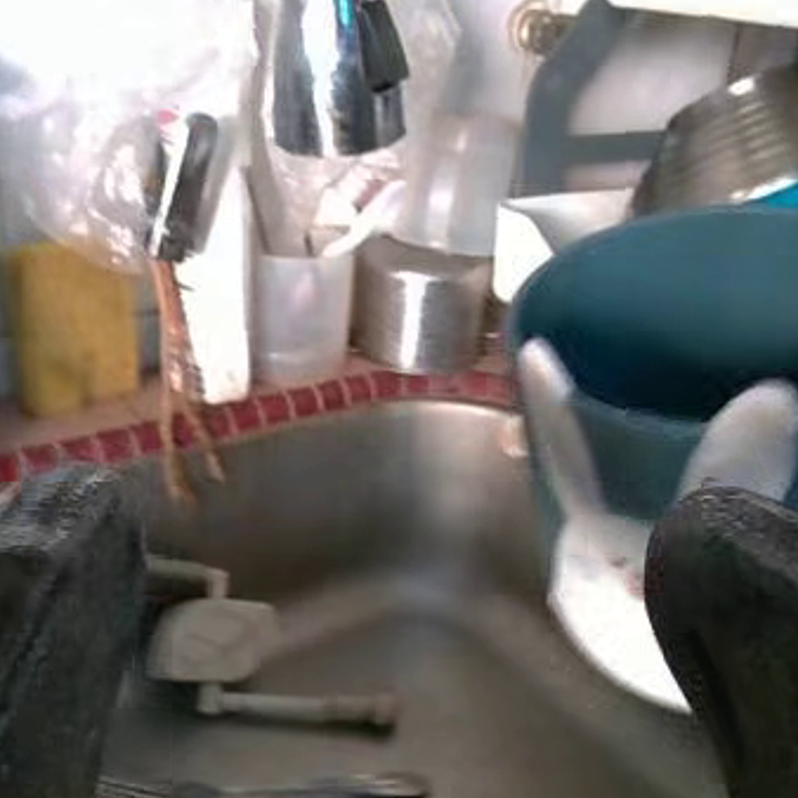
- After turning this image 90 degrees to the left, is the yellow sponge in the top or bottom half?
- Bottom.
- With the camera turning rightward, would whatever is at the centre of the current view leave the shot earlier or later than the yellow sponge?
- Later.
